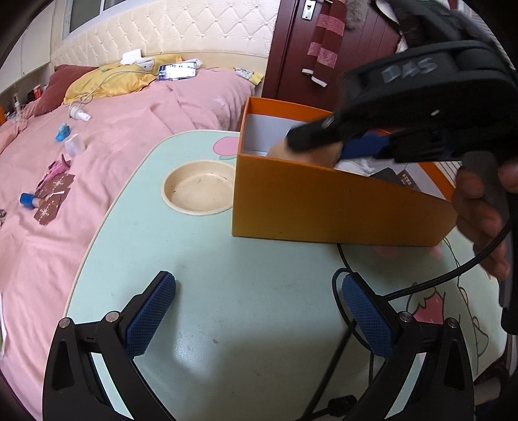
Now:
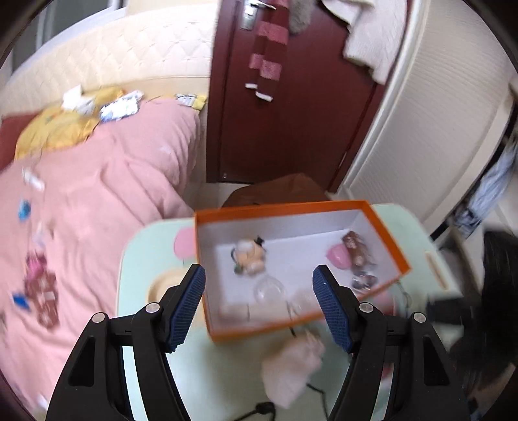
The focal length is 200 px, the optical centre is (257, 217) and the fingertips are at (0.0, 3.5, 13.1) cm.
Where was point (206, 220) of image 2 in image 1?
[259, 109]
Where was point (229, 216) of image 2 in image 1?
[283, 112]
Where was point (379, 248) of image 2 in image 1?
[433, 191]
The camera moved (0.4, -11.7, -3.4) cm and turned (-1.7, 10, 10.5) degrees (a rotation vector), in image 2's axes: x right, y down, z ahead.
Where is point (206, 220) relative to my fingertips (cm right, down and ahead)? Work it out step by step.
Same point in image 1: (259, 109)
Lens distortion: too large to triangulate
Depth ~ 21.1 cm
Right of the camera = (x - centre x) * depth / focal length = (206 - 257) * 21.1 / 200 = -5.4 cm
Down from the camera = (y - centre y) * depth / focal length = (220 - 217) * 21.1 / 200 = 0.3 cm
Offset = (right, down, depth) - fingertips = (-5.4, 0.3, 21.1) - (0.0, 3.5, 13.1) = (-5.4, -3.2, 8.0) cm
Between the fingers? no
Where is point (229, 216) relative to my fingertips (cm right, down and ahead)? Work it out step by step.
Same point in image 1: (283, 112)
Lens distortion: too large to triangulate
Depth ~ 21.7 cm
Right of the camera = (x - centre x) * depth / focal length = (229 - 257) * 21.7 / 200 = -3.0 cm
Down from the camera = (y - centre y) * depth / focal length = (216 - 217) * 21.7 / 200 = -0.1 cm
Offset = (right, down, depth) - fingertips = (-3.0, -0.1, 21.7) - (0.0, 3.5, 13.1) = (-3.0, -3.6, 8.6) cm
Between the fingers? no
